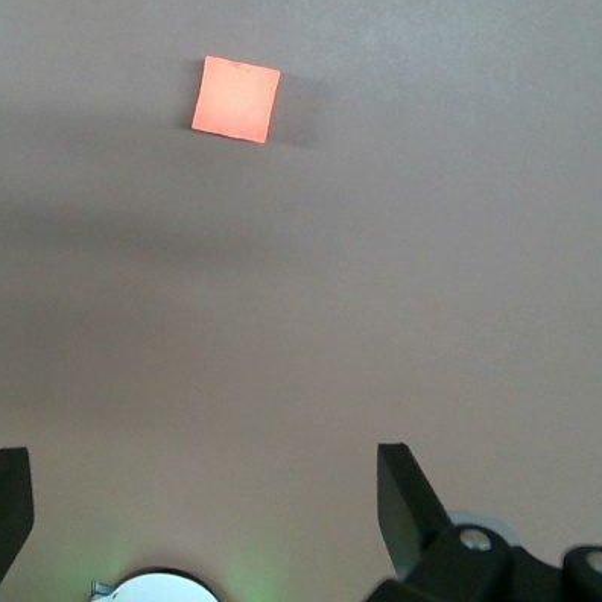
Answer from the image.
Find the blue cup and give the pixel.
can't see any blue cup

